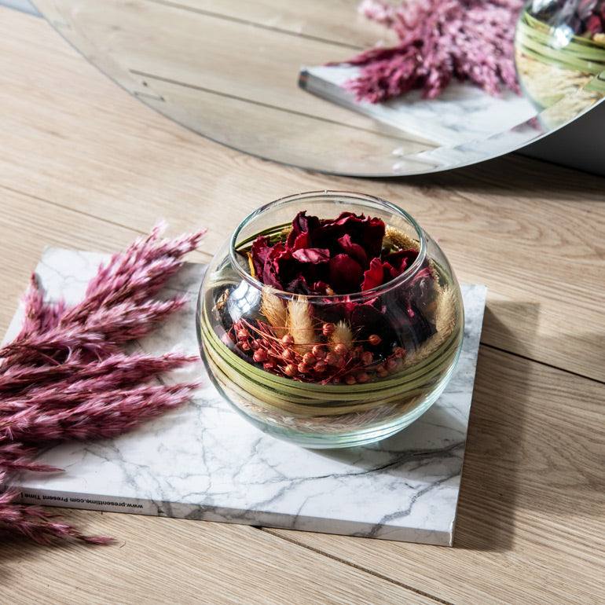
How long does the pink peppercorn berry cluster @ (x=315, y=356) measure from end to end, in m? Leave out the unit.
0.083
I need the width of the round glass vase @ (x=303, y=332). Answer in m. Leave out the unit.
0.137
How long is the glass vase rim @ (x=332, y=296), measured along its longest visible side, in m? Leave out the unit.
0.102
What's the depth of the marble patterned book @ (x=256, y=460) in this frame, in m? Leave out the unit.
0.747
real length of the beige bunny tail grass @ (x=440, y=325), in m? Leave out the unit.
0.047
